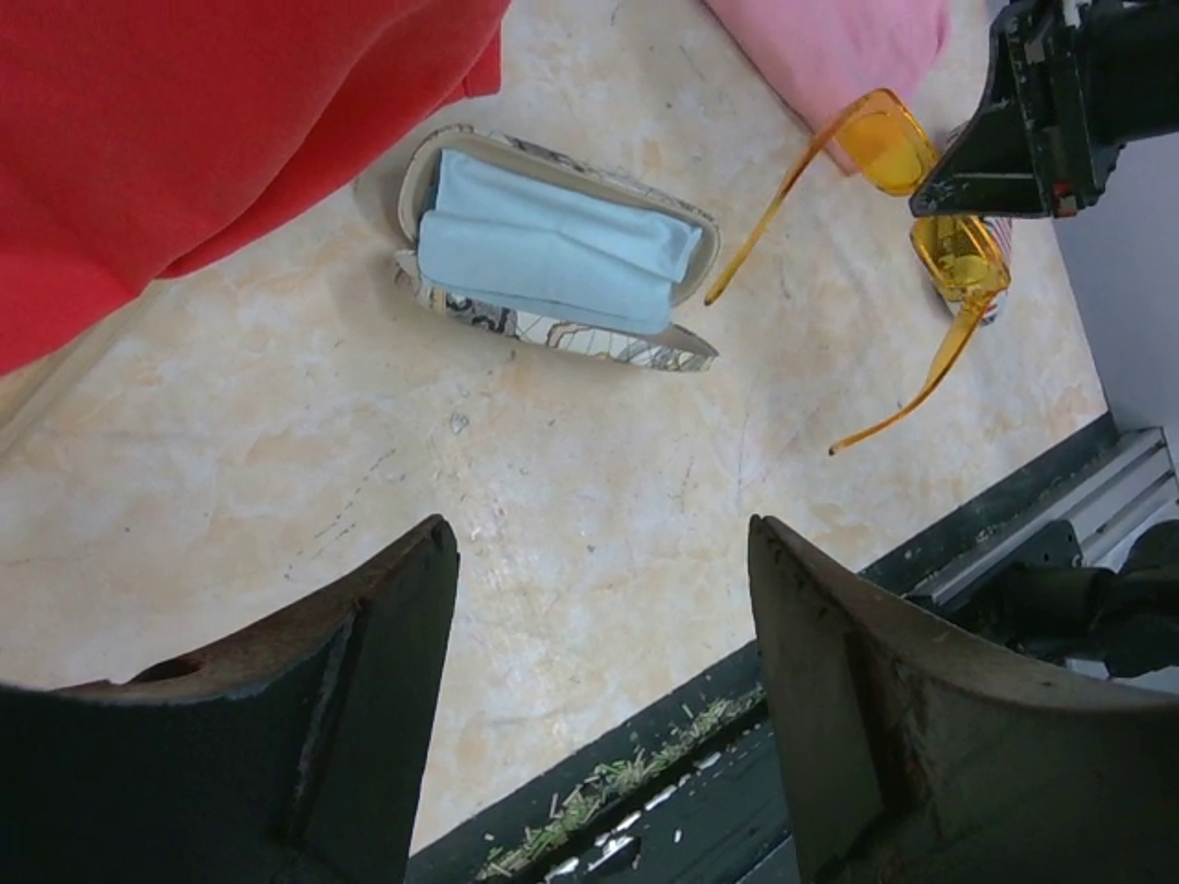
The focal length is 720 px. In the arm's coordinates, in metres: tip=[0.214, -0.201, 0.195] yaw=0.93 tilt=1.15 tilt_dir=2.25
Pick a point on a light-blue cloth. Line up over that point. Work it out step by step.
Light-blue cloth: at (513, 240)
Spot straight below the gripper: (395, 568)
Offset right in the picture ≈ 0.038 m
Offset up in the picture ≈ 0.151 m
Picture right, in the arm's axes = (cos(yaw), sin(yaw)) = (cos(0.93), sin(0.93)) = (0.598, 0.802)
Picture up, in the arm's axes = (-sin(yaw), cos(yaw)) = (-0.802, 0.598)
Move = offset right · picture right + offset up · picture up = 0.038 · (0.598, 0.802) + 0.151 · (-0.802, 0.598) = (-0.098, 0.121) m
New position = tip + move = (0.214, -0.201) + (-0.098, 0.121) = (0.116, -0.080) m
Length of the move = √((-0.098)² + 0.121²) = 0.156 m
Lined up to begin with (within 0.02 m)? 0.156 ≥ 0.02, so no
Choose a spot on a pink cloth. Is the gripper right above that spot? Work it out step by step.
Pink cloth: at (824, 54)
Spot straight below the gripper: (395, 568)
Offset right in the picture ≈ 0.239 m
Offset up in the picture ≈ 0.327 m
Picture right, in the arm's axes = (cos(yaw), sin(yaw)) = (cos(0.93), sin(0.93)) = (0.598, 0.802)
Picture up, in the arm's axes = (-sin(yaw), cos(yaw)) = (-0.802, 0.598)
Move = offset right · picture right + offset up · picture up = 0.239 · (0.598, 0.802) + 0.327 · (-0.802, 0.598) = (-0.119, 0.387) m
New position = tip + move = (0.214, -0.201) + (-0.119, 0.387) = (0.095, 0.186) m
Length of the move = √((-0.119)² + 0.387²) = 0.405 m
Lined up (within 0.02 m)? 0.405 ≥ 0.02, so no
